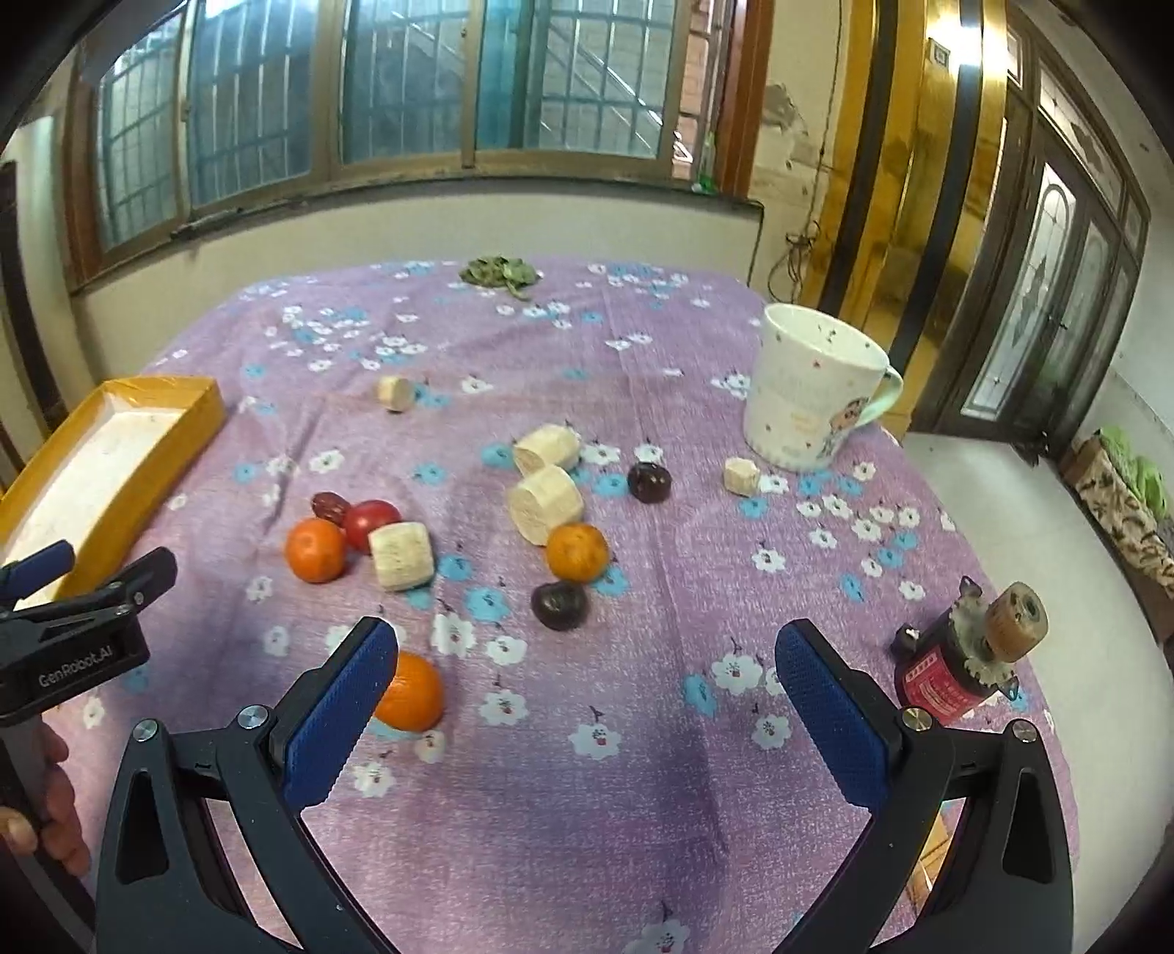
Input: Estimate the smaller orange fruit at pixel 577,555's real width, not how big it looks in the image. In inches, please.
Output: 1.2
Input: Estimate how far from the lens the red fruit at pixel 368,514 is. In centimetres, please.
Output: 22.3
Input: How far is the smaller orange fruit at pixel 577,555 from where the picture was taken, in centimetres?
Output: 21.9
